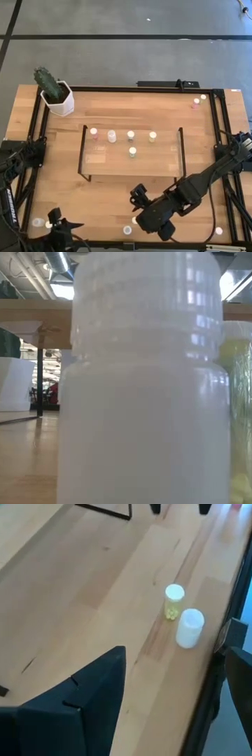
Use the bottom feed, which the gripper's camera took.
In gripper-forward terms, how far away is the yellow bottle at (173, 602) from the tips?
approximately 24.5 cm
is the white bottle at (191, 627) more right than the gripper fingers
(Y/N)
Y
